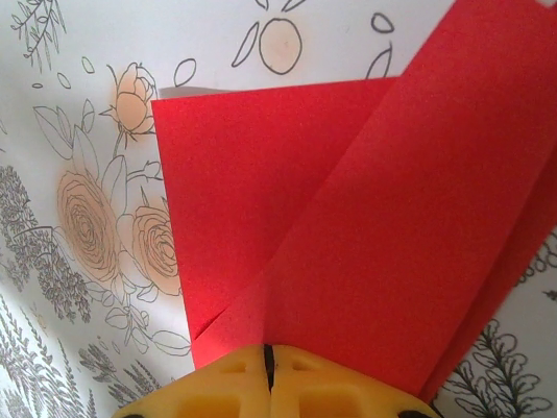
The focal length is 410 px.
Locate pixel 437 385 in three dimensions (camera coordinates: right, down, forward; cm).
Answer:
(2.7, 3.0, 7.0)

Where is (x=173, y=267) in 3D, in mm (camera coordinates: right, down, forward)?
(-28, 16, 109)

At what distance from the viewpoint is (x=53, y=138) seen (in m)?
0.132

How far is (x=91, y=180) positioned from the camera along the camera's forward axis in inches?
4.91

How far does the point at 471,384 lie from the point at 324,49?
5.9cm

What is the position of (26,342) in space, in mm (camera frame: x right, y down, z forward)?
(-141, 75, 221)

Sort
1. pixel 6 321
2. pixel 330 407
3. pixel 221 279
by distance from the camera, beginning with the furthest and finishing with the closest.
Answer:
pixel 6 321 → pixel 221 279 → pixel 330 407

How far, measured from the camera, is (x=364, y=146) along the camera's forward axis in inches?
2.57

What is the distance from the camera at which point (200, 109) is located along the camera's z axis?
85 mm

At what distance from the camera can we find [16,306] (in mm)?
216

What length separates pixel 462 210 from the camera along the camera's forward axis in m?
0.059

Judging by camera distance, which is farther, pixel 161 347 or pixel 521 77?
pixel 161 347

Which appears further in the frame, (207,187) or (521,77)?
(207,187)

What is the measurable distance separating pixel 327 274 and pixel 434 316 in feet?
0.065

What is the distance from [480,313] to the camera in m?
0.062

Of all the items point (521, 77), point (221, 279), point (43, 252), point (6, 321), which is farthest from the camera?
point (6, 321)

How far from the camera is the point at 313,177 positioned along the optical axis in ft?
0.240

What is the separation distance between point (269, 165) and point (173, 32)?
3.6cm

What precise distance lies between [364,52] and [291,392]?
56mm

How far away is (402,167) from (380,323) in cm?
2.8

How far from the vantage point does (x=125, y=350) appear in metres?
0.143

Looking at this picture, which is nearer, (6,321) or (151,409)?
(151,409)

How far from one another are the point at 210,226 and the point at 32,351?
0.621 feet
